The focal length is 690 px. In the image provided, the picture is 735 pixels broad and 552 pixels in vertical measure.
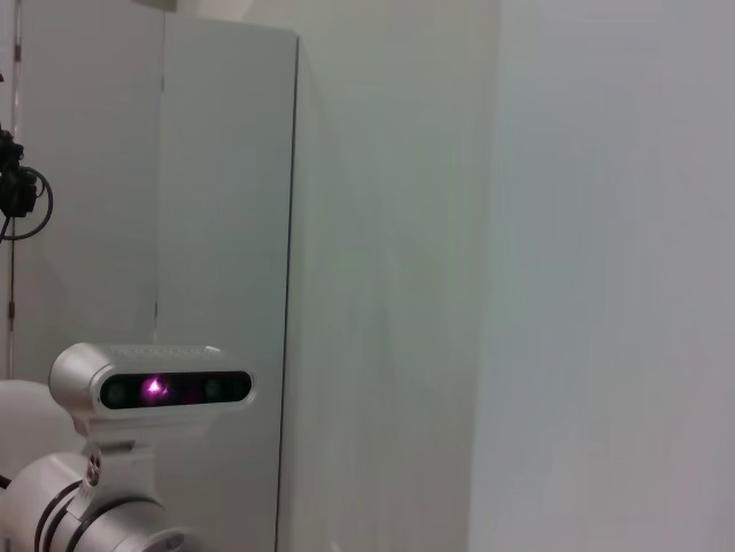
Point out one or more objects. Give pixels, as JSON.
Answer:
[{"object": "pink light", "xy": [153, 389]}]

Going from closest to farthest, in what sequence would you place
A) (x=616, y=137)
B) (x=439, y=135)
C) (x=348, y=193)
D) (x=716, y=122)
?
(x=716, y=122)
(x=616, y=137)
(x=439, y=135)
(x=348, y=193)

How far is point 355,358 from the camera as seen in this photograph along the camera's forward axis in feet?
3.846

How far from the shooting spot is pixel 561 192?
0.647 m

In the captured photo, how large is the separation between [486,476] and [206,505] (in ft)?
2.726

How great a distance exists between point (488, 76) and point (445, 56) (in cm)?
11.5

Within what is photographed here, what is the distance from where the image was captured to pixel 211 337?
54.54 inches

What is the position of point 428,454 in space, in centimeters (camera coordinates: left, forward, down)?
(-7.2, 94.9, 24.1)

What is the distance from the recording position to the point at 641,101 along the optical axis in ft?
1.824

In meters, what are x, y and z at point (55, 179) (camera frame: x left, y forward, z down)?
(0.578, 1.267, -0.177)

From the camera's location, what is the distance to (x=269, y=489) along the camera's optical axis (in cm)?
145.3

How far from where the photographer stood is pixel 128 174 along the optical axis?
1315 millimetres

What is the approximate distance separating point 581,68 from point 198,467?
1.094 m

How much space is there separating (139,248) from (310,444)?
0.497 meters

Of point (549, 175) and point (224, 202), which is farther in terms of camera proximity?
point (224, 202)

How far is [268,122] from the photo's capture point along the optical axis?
1419 mm

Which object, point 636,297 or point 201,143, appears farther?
point 201,143

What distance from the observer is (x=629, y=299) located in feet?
1.837
